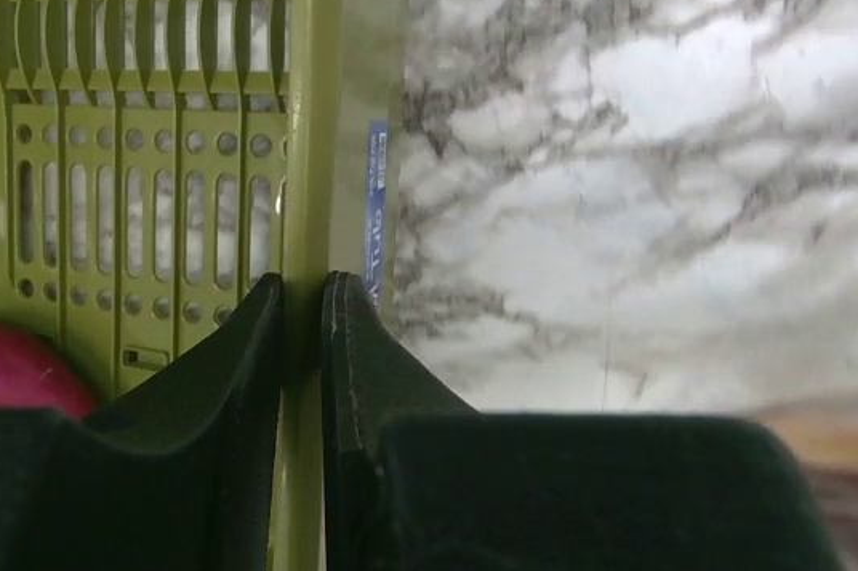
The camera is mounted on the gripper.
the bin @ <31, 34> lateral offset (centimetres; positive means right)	-12.5
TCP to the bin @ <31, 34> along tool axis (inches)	6.6
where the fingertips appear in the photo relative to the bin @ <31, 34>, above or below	below
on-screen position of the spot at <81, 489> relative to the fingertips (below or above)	below
